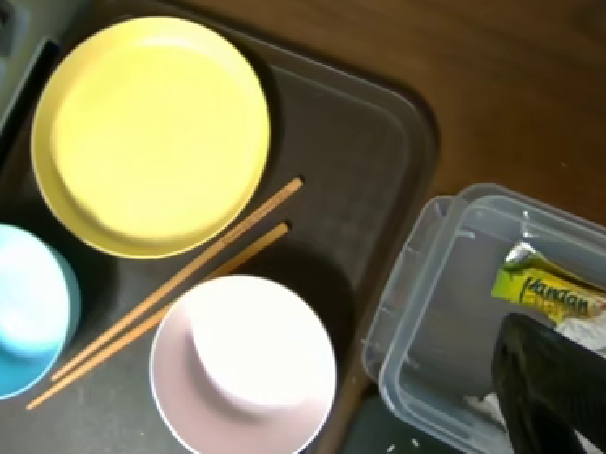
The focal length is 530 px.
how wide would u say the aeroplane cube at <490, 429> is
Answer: No aeroplane cube in view, so I can't say.
Judging by the image, how wide do you think the plate at <151, 133> is?
Answer: 7.5 inches.
